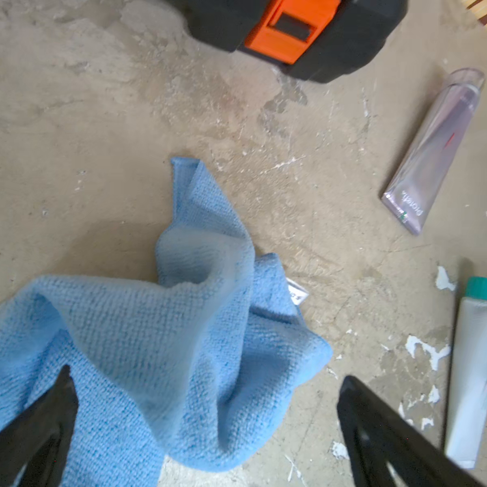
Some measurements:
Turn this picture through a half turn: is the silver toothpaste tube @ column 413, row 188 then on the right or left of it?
left
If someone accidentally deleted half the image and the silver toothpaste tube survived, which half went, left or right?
left
